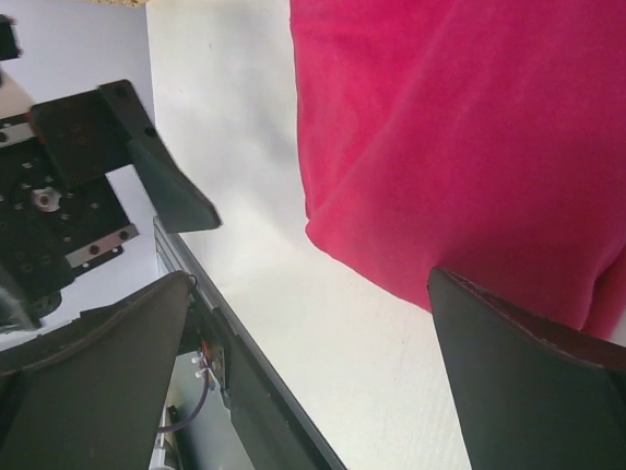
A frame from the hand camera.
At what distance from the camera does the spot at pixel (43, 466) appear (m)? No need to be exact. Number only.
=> 0.07
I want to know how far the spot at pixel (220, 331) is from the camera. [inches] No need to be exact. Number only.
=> 20
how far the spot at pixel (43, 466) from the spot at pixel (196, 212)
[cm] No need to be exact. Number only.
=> 18
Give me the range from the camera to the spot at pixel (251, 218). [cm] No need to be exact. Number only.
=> 39
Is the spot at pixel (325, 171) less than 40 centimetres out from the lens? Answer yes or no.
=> Yes.
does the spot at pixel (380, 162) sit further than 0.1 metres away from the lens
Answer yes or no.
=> Yes.
